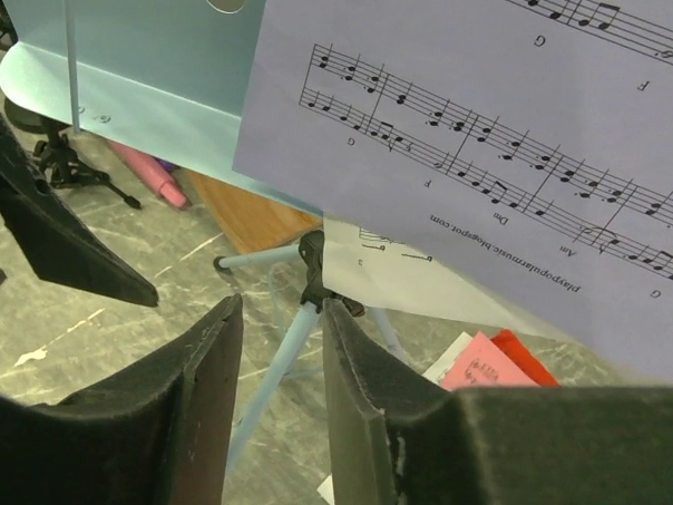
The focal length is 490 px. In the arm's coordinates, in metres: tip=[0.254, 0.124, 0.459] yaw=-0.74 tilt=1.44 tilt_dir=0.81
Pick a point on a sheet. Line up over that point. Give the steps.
Sheet: at (514, 122)
Going straight down, the gripper lands at: (224, 483)
Gap right in the picture ≈ 0.064 m
Gap up in the picture ≈ 0.046 m
Picture right, in the arm's axes = (cos(yaw), sin(yaw)) = (cos(-0.74), sin(-0.74)) = (0.738, -0.674)
Picture up, in the arm's axes = (-sin(yaw), cos(yaw)) = (0.674, 0.738)
Move = gap right * picture right + gap up * picture up = 0.064 * (0.738, -0.674) + 0.046 * (0.674, 0.738) = (0.078, -0.009) m
New position = tip + move = (0.254, 0.124) + (0.078, -0.009) = (0.332, 0.115) m
Distance to move = sqrt(0.078^2 + (-0.009)^2) = 0.079 m
Lined up before moving (within 0.02 m)? 0.079 >= 0.02, so no
